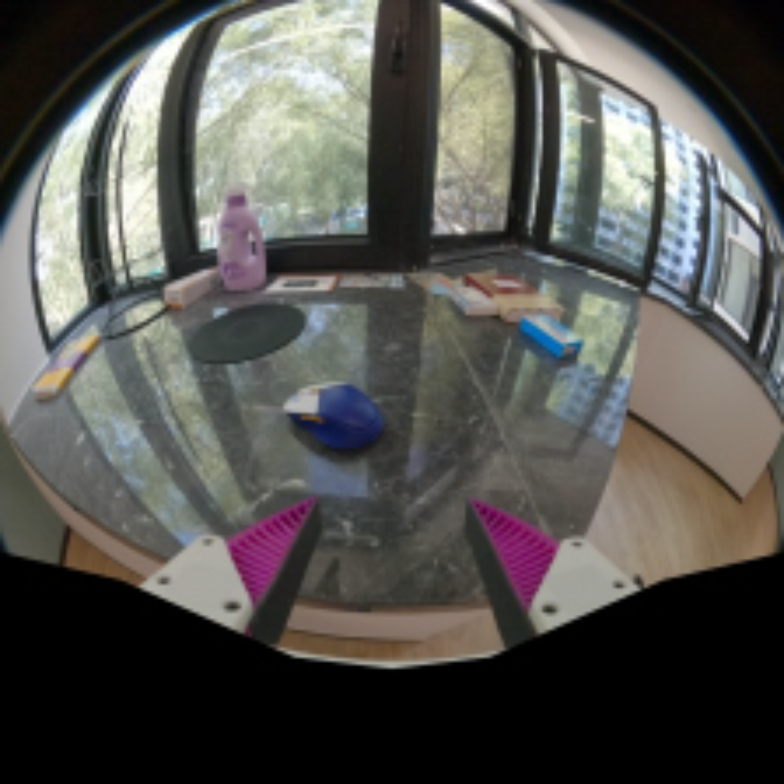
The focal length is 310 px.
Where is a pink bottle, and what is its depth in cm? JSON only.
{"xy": [239, 271], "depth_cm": 61.9}
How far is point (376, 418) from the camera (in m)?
0.31
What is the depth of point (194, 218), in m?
0.64
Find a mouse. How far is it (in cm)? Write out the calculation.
Position in the image: (337, 414)
Edges: (318, 439), (355, 387)
Size in pixels = √((355 - 318)² + (439 - 387)²) = 64 px
Actual size ≈ 6.3 cm
Distance = focal length × actual size / size in pixels = 310 × 6.3 / 64 = 30.5 cm
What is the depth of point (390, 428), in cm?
32.6
